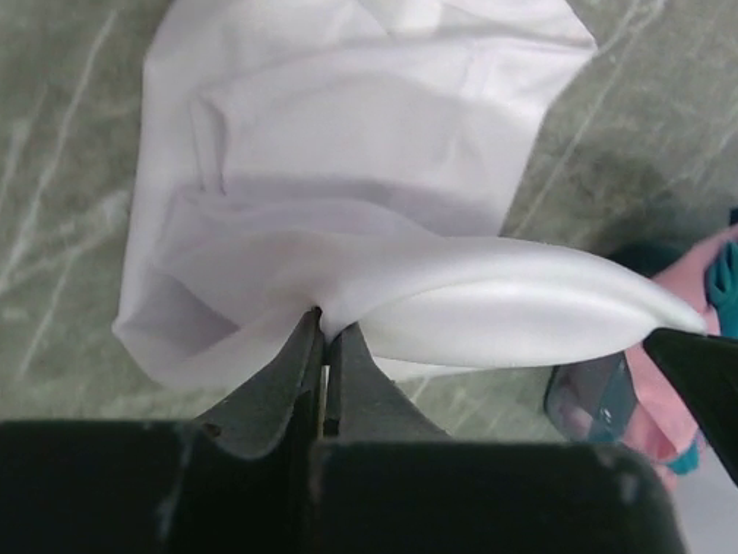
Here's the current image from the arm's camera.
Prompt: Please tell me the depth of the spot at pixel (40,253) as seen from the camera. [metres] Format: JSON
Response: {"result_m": 0.217}

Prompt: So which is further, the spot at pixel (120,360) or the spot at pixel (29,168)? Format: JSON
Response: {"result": "spot at pixel (120,360)"}

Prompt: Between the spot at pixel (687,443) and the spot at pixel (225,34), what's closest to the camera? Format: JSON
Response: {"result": "spot at pixel (225,34)"}

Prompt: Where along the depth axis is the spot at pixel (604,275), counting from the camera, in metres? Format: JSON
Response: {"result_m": 0.230}

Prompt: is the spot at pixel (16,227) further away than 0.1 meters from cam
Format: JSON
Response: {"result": true}

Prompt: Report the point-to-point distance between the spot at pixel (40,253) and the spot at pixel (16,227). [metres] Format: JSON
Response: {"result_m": 0.014}

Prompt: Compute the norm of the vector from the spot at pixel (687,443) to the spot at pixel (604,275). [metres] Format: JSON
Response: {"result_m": 0.289}

